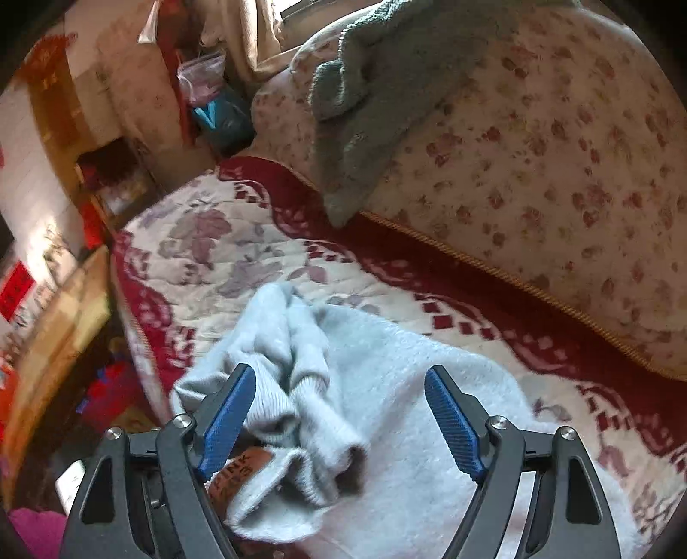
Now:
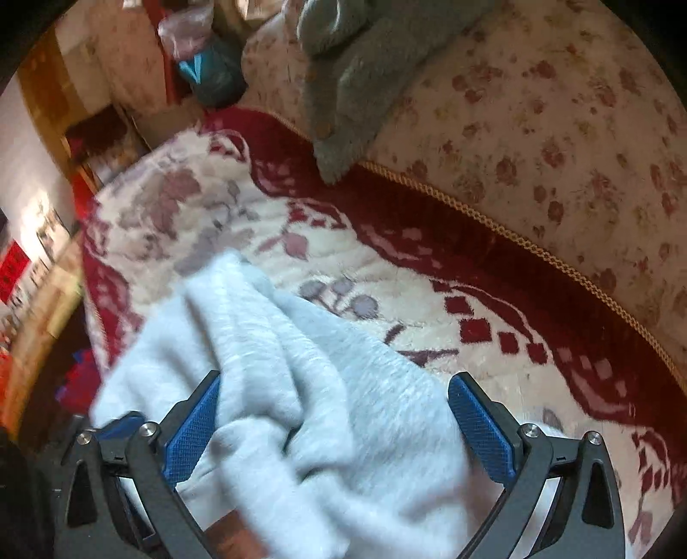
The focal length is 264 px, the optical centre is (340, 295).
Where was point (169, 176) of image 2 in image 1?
[202, 216]
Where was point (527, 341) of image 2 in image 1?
[480, 326]
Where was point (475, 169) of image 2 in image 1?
[442, 215]
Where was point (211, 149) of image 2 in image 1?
[237, 196]
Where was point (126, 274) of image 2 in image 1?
[168, 296]
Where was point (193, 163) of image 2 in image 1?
[223, 207]
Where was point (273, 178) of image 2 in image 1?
[291, 222]
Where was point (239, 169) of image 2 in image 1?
[262, 213]
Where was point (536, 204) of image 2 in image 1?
[485, 236]
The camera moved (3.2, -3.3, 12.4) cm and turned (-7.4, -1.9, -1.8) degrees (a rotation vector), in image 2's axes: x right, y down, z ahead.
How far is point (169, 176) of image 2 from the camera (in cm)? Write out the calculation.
Match in image 1: (202, 216)
Lens distortion: too large to triangulate
Depth by eye ≈ 38.3 cm
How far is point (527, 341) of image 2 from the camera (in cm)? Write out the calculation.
Match in image 1: (480, 326)
Lens distortion: too large to triangulate
Depth by eye ≈ 18.7 cm
